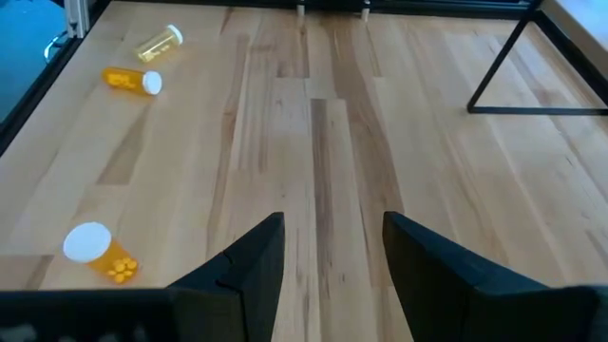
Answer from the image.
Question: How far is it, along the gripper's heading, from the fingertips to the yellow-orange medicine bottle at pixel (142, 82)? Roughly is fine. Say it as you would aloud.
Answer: two hundred seventy-five millimetres

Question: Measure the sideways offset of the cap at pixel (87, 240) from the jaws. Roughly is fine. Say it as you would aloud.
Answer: left by one hundred fifty-seven millimetres

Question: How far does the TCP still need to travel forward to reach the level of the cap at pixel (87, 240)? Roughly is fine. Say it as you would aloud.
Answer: seventy-six millimetres

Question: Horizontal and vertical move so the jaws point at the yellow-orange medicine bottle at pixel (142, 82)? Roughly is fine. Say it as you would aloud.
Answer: left by two hundred seven millimetres and up by twenty-eight millimetres

